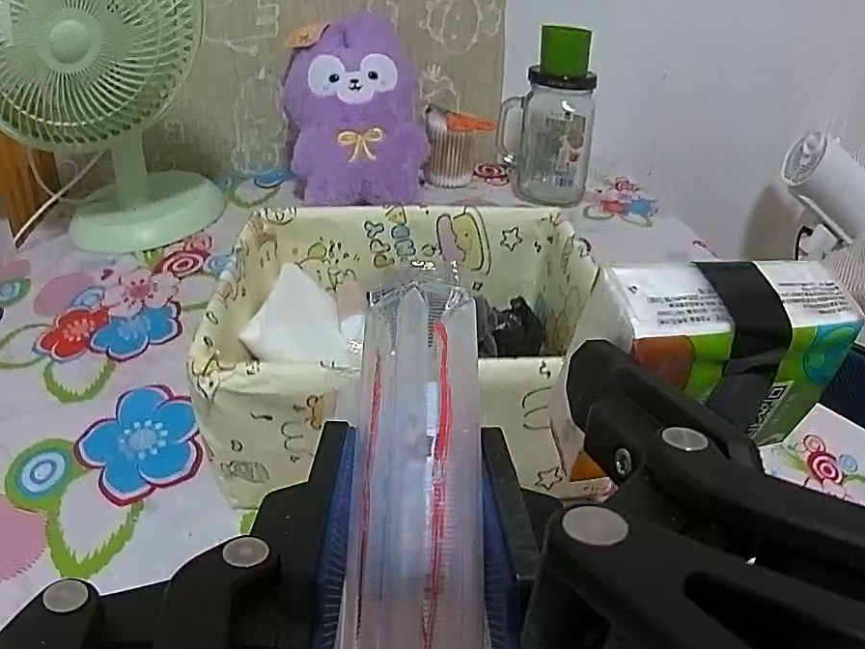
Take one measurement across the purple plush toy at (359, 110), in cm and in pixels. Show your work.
Real size ≈ 12.9 cm
Edge pixels: (289, 120), (415, 104)
Size in pixels = √((415 − 289)² + (120 − 104)²) = 127 px
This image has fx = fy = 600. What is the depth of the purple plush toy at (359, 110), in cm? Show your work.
Distance from the camera = focal length × real size ÷ size in pixels = 600 × 12.9 ÷ 127 = 60.9 cm
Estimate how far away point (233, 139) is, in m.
0.67
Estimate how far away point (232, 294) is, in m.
0.29
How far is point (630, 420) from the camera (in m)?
0.09
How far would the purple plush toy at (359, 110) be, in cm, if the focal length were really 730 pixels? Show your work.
Distance from the camera = focal length × real size ÷ size in pixels = 730 × 12.9 ÷ 127 = 74.1 cm
